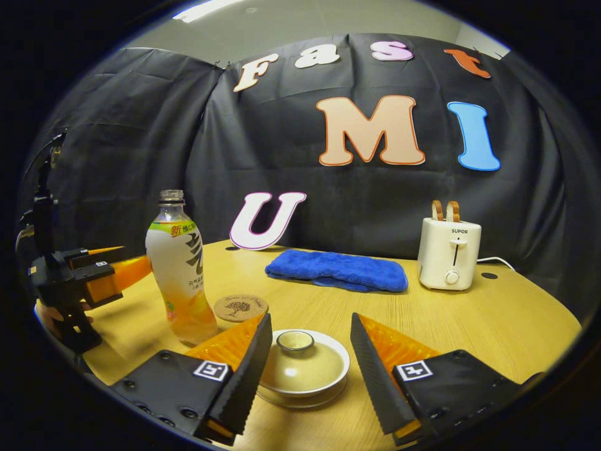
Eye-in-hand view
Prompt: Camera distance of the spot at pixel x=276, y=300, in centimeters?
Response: Around 36.2 cm.

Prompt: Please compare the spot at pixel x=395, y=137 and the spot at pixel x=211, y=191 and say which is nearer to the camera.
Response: The spot at pixel x=395, y=137.

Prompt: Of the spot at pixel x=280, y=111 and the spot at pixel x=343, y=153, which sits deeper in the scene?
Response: The spot at pixel x=280, y=111.

